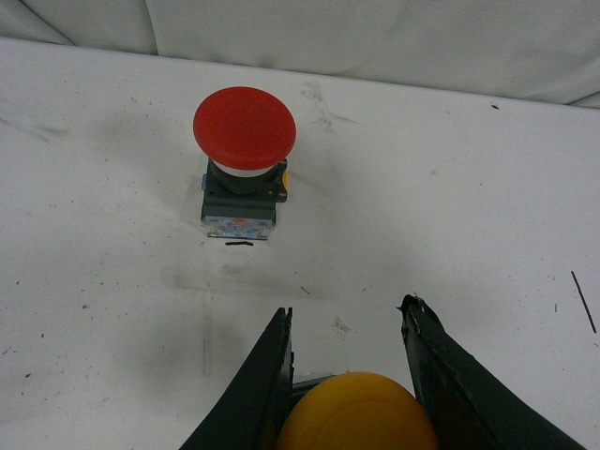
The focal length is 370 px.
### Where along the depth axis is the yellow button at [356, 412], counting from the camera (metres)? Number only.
0.072

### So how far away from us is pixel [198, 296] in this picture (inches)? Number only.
7.1

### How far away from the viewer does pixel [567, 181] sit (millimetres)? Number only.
266

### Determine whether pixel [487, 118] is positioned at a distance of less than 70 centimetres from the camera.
yes

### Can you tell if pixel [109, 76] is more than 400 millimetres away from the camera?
no

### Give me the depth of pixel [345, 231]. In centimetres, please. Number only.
21.3

